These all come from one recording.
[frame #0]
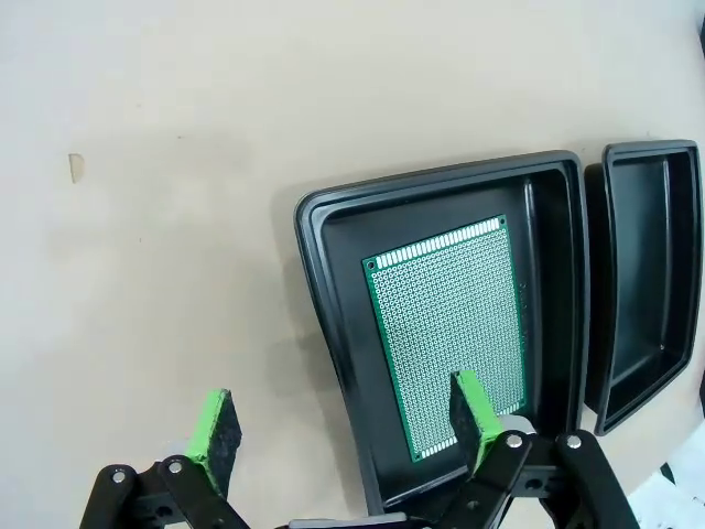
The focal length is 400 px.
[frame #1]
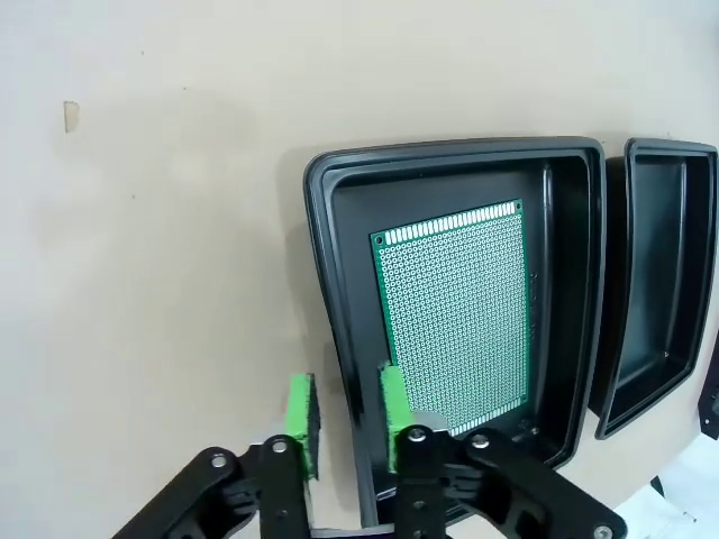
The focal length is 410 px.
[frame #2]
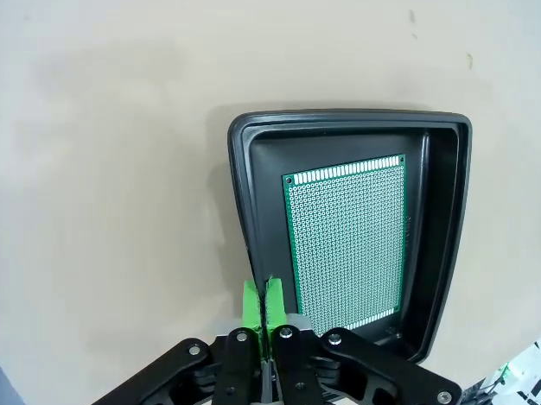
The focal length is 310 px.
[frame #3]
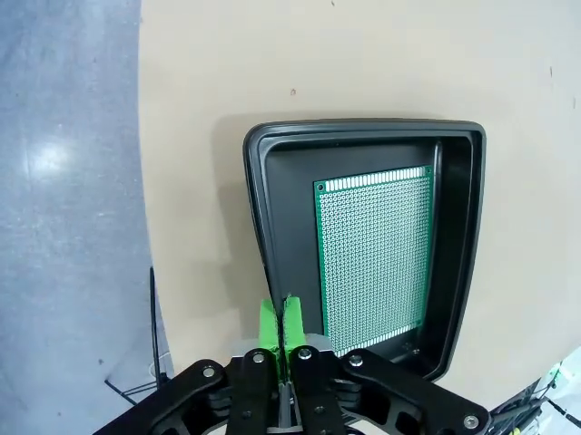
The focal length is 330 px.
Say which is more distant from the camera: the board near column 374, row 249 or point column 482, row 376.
point column 482, row 376

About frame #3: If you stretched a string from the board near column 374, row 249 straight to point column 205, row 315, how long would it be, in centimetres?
10.4

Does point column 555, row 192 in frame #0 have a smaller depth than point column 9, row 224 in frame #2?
No

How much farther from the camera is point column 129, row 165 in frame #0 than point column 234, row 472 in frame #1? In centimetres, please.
4.8

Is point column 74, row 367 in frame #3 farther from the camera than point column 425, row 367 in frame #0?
Yes

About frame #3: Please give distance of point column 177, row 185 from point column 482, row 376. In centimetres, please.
36.2

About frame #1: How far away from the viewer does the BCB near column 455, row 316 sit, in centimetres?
18.7

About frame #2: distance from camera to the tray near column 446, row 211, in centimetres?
16.5

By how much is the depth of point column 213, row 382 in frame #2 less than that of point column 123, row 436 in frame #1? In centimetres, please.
5.8

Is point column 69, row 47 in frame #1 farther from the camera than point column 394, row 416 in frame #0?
No

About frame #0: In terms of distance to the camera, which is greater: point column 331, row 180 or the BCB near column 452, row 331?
BCB near column 452, row 331

